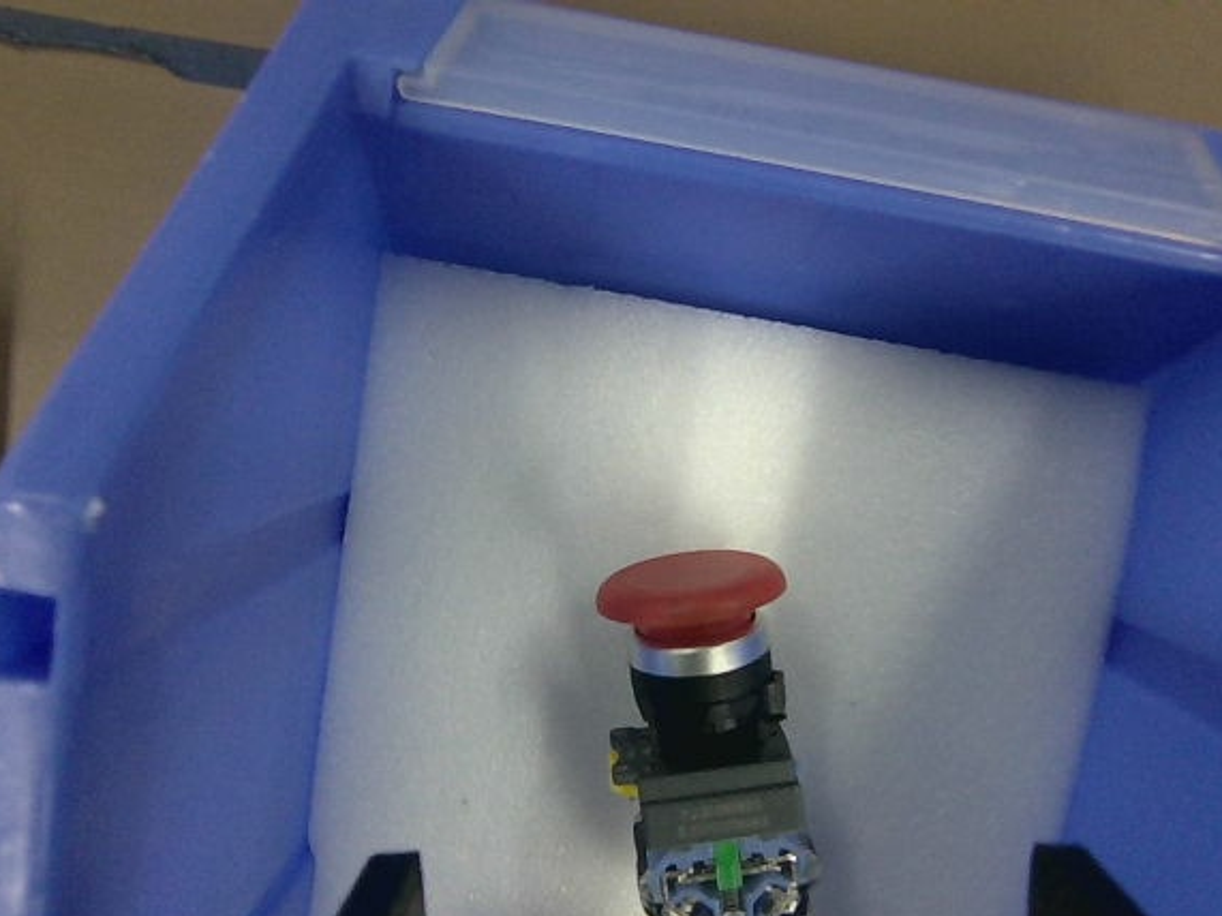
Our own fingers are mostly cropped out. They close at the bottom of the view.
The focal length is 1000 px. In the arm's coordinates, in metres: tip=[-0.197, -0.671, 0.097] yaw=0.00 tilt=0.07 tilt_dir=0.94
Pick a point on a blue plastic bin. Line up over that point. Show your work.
Blue plastic bin: pixel (161, 533)
Spot straight below the gripper: (700, 789)
Gap right in the picture ≈ -0.075 m
Gap up in the picture ≈ 0.059 m
Picture right, in the arm's axes = (cos(yaw), sin(yaw)) = (cos(0.00), sin(0.00)) = (1.000, 0.000)
Picture up, in the arm's axes = (-sin(yaw), cos(yaw)) = (0.000, 1.000)
Move = gap right × picture right + gap up × picture up = -0.075 × (1.000, 0.000) + 0.059 × (0.000, 1.000) = (-0.075, 0.059) m
Target = tip + move = (-0.197, -0.671) + (-0.075, 0.059) = (-0.272, -0.612) m
Distance to move = √((-0.075)² + 0.059²) = 0.095 m
Lined up before the move (within 0.02 m)? 0.095 ≥ 0.02, so no
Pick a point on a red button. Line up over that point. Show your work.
Red button: pixel (683, 600)
Spot straight below the gripper: (700, 789)
Gap right in the picture ≈ -0.003 m
Gap up in the picture ≈ 0.040 m
Picture right, in the arm's axes = (cos(yaw), sin(yaw)) = (cos(0.00), sin(0.00)) = (1.000, 0.000)
Picture up, in the arm's axes = (-sin(yaw), cos(yaw)) = (0.000, 1.000)
Move = gap right × picture right + gap up × picture up = -0.003 × (1.000, 0.000) + 0.040 × (0.000, 1.000) = (-0.003, 0.040) m
Target = tip + move = (-0.197, -0.671) + (-0.003, 0.040) = (-0.200, -0.631) m
Distance to move = √((-0.003)² + 0.040²) = 0.040 m
Lined up before the move (within 0.02 m)? 0.040 ≥ 0.02, so no
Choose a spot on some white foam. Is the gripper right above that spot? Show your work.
White foam: pixel (561, 433)
Spot straight below the gripper: (700, 789)
Gap right in the picture ≈ -0.027 m
Gap up in the picture ≈ 0.073 m
Picture right, in the arm's axes = (cos(yaw), sin(yaw)) = (cos(0.00), sin(0.00)) = (1.000, 0.000)
Picture up, in the arm's axes = (-sin(yaw), cos(yaw)) = (0.000, 1.000)
Move = gap right × picture right + gap up × picture up = -0.027 × (1.000, 0.000) + 0.073 × (0.000, 1.000) = (-0.027, 0.073) m
Target = tip + move = (-0.197, -0.671) + (-0.027, 0.073) = (-0.224, -0.598) m
Distance to move = √((-0.027)² + 0.073²) = 0.078 m
Lined up (within 0.02 m)? 0.078 ≥ 0.02, so no
